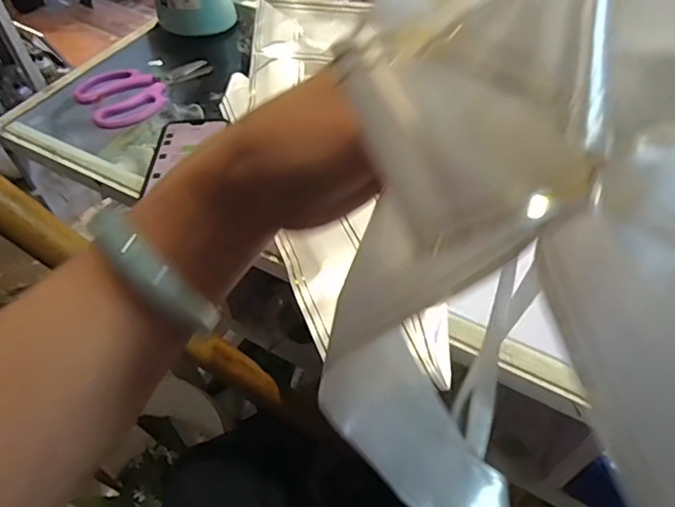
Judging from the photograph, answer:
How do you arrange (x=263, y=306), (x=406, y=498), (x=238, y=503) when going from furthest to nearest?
(x=263, y=306) → (x=238, y=503) → (x=406, y=498)

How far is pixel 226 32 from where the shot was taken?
72.0 cm

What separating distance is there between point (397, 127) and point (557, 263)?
81 mm

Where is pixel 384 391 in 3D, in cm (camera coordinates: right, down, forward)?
(2.8, 8.2, 30.7)

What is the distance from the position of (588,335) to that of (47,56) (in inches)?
85.01

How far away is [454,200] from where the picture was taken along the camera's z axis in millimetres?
164

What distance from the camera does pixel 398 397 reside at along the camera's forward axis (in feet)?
1.04

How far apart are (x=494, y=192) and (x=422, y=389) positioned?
0.20 m

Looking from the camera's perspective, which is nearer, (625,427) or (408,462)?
(625,427)

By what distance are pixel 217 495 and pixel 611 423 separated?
43.3 cm

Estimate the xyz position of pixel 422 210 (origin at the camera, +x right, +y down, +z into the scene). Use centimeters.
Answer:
(2.7, -1.4, 16.8)

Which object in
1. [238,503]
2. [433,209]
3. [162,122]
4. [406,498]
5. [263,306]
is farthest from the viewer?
[162,122]

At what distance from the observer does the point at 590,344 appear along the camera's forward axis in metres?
0.20

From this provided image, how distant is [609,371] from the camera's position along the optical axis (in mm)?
202

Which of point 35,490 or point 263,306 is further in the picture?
point 263,306

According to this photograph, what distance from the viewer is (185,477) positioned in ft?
1.73

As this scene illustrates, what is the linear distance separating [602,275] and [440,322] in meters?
0.22

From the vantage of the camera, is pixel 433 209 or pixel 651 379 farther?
pixel 651 379

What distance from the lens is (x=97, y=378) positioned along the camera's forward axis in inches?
8.12

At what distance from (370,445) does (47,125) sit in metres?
0.56

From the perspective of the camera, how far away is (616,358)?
7.84 inches

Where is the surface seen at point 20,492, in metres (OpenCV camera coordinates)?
(-0.123, 0.093, 0.201)

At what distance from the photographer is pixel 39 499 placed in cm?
20.6
